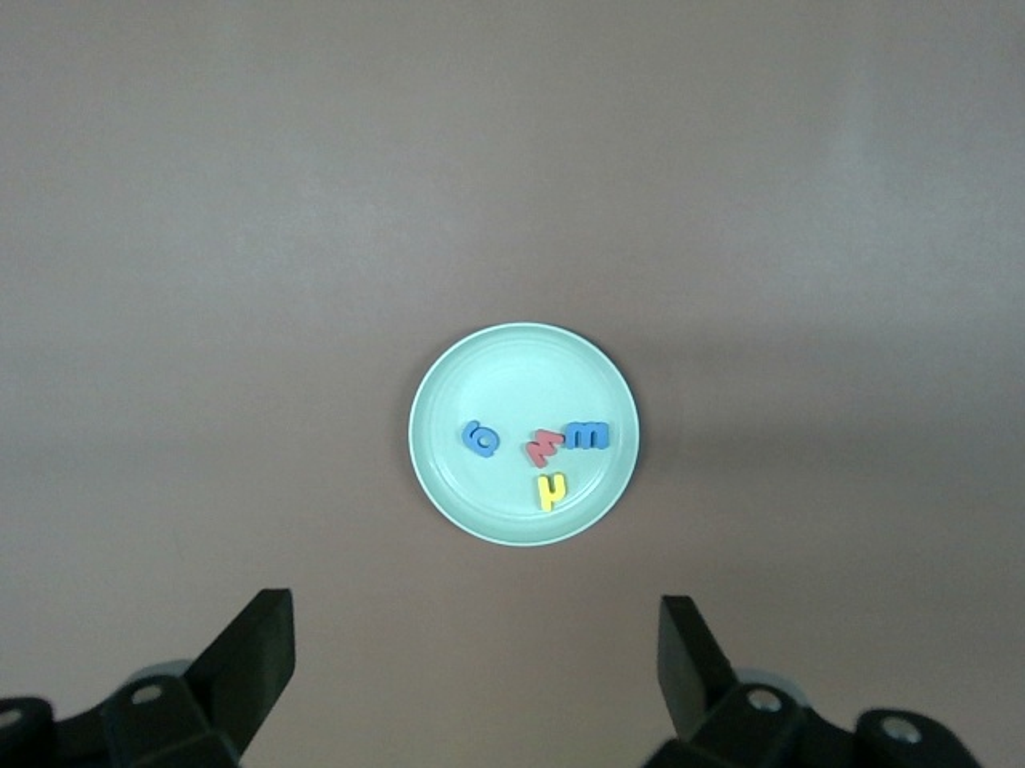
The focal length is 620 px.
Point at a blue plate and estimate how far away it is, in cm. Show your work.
Pixel: (518, 380)
Edge pixels: (409, 434), (638, 434)
Span in the image = 638 - 409 = 229 px
Physical span ≈ 19.9 cm
Depth = focal length * physical span / span in the image = 620 * 19.9 / 229 = 53.9 cm
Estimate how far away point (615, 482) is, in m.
0.549
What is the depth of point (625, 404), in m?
0.538
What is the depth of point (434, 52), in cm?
51.2
